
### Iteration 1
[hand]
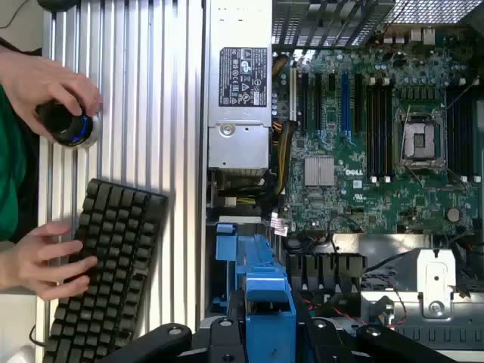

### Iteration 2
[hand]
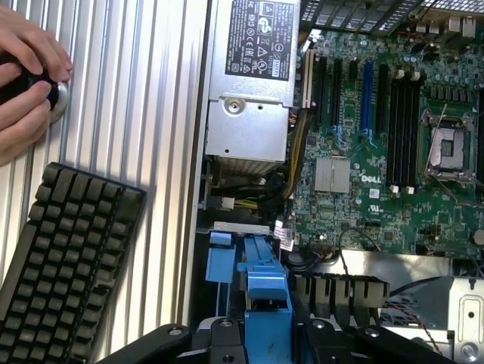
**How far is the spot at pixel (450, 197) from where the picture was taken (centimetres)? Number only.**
38.5

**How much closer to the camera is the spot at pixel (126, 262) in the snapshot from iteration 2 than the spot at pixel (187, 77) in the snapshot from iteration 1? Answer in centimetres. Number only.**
10.5

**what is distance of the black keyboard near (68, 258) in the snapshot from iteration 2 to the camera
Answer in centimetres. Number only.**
34.6

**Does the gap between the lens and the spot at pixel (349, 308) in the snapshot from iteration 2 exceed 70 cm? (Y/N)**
N.

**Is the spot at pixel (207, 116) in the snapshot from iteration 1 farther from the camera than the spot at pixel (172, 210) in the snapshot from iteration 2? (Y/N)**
N.

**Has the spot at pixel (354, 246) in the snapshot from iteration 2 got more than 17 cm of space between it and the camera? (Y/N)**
Y.

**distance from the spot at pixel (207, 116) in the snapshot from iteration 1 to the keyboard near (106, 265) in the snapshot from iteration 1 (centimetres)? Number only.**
28.2

